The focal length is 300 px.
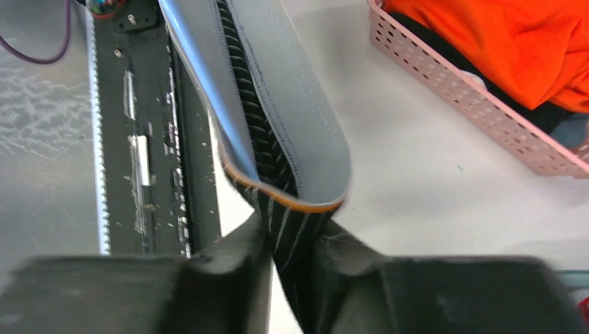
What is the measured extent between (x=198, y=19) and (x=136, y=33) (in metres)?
0.381

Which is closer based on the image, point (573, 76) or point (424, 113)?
point (573, 76)

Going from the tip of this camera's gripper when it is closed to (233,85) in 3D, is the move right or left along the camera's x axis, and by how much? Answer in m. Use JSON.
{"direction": "left", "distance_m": 0.023}

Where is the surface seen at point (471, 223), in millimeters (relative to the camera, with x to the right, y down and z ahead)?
(211, 65, 353)

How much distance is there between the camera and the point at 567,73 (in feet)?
0.909

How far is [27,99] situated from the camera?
44.5 cm

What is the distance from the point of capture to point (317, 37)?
401 mm

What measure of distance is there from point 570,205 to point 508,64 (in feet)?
0.637

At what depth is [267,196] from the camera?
89 mm

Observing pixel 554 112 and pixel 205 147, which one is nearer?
pixel 554 112

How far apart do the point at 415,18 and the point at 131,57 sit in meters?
0.380

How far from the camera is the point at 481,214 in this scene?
13.88 inches

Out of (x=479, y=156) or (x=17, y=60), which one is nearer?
(x=479, y=156)

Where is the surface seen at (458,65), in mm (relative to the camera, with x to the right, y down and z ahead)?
(167, -103, 301)

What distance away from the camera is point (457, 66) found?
11.88 inches

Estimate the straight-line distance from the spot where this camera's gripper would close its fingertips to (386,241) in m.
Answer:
0.253

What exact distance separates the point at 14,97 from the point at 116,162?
0.201 metres

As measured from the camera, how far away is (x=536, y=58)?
0.893 feet

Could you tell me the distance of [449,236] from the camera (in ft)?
1.164

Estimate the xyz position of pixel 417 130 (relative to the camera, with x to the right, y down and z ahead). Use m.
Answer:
(0.155, -0.047, 0.372)

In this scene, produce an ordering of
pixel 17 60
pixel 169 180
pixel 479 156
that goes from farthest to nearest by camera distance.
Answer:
pixel 17 60
pixel 169 180
pixel 479 156

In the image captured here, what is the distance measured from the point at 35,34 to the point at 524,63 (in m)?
0.644

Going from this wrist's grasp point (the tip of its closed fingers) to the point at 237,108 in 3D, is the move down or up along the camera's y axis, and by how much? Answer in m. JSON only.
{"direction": "up", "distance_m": 0.039}

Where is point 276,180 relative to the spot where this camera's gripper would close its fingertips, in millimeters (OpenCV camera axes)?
(-4, -12, -41)

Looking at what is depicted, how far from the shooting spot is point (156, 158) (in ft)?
1.352

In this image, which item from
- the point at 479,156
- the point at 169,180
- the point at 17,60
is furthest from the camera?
the point at 17,60

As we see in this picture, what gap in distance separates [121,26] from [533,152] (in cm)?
55.1
